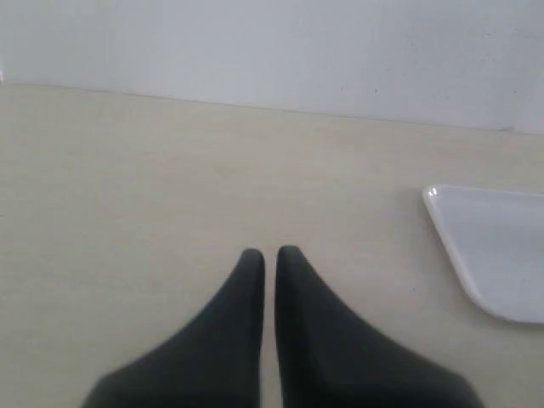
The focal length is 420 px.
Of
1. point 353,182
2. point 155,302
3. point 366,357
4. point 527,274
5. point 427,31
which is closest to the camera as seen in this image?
point 366,357

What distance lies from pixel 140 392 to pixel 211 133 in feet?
1.83

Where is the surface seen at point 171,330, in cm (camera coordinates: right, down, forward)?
(-7.4, 10.9, 31.5)

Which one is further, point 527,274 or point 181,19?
point 181,19

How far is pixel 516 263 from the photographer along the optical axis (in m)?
0.41

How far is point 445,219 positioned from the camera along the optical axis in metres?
0.46

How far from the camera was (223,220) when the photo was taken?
429mm

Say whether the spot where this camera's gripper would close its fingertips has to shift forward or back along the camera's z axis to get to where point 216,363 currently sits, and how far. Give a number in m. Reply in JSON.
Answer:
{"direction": "back", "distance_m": 0.060}

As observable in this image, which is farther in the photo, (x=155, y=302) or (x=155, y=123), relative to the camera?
(x=155, y=123)

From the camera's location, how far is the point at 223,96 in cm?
67.0

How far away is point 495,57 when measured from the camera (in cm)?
61.8

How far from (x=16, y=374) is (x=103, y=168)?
26.0cm

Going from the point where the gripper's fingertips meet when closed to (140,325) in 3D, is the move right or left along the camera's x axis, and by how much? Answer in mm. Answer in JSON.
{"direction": "left", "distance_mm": 99}

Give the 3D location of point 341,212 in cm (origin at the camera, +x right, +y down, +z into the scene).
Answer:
(7.8, 3.0, 45.9)

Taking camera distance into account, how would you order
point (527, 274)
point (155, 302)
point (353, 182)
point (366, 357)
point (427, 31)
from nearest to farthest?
point (366, 357) < point (155, 302) < point (527, 274) < point (353, 182) < point (427, 31)

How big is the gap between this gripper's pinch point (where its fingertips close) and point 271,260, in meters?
0.27

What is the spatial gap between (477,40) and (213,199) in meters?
0.45

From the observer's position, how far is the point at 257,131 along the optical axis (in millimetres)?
609

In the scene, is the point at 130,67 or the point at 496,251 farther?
the point at 130,67

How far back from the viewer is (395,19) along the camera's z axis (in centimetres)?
59.5

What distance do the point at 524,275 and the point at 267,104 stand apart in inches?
16.83

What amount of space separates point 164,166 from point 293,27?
0.28 m

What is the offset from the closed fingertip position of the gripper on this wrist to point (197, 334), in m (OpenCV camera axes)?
(-0.014, -0.007, -0.048)

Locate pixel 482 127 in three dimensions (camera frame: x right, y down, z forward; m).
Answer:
(0.341, -0.094, 0.680)

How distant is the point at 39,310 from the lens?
1.053ft

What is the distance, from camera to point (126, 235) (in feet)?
1.31

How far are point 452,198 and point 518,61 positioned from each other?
0.28m
